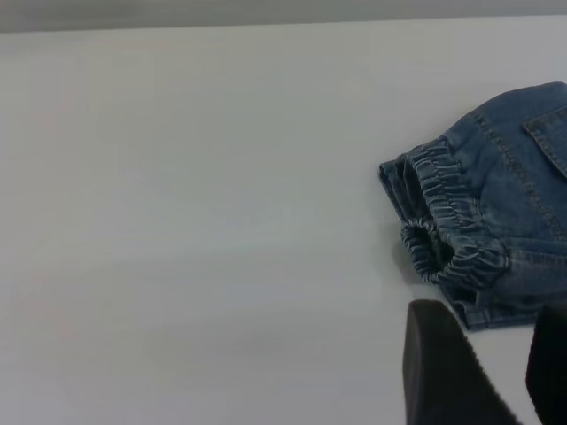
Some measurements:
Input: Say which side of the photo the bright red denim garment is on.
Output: The denim garment is on the right side, but it is blue, not bright red.
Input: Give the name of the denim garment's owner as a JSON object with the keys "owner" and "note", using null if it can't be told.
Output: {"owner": null, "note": "The owner can't be told from the photo."}
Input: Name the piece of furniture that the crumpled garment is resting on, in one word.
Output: Table
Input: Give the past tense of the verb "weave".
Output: Wove
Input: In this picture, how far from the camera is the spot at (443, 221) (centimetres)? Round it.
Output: 44 centimetres.
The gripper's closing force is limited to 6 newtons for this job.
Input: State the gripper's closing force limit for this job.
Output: The gripper's closing force is limited to 6 newtons.
